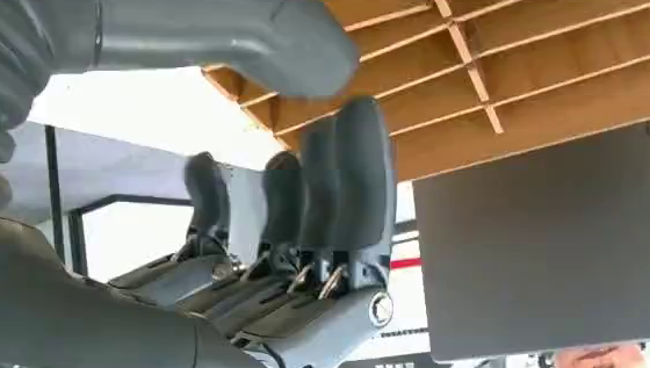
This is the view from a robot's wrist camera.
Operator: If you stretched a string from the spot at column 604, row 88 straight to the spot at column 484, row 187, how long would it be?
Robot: 9.8 cm
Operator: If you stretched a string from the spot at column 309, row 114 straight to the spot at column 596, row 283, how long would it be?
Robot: 19.0 cm
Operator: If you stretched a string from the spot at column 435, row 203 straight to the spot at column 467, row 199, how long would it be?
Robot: 2.1 cm
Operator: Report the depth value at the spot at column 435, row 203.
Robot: 32.8 cm
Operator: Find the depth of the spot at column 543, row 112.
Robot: 25.1 cm
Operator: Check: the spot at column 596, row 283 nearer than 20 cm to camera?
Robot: nope
